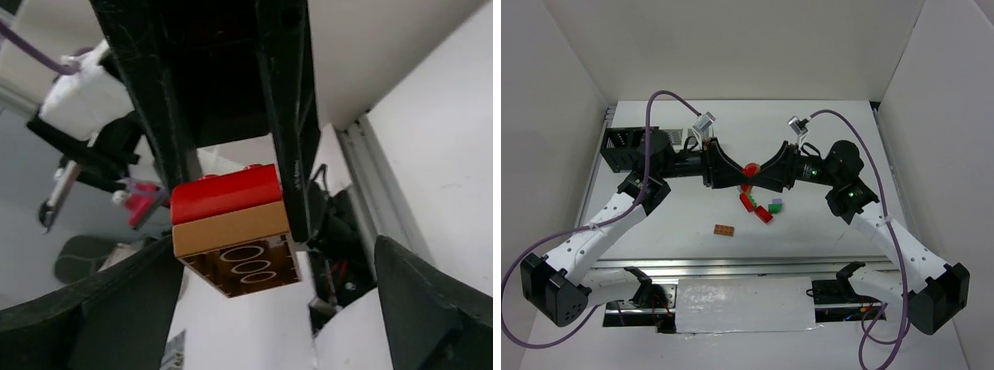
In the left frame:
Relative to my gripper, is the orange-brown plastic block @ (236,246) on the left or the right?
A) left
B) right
A
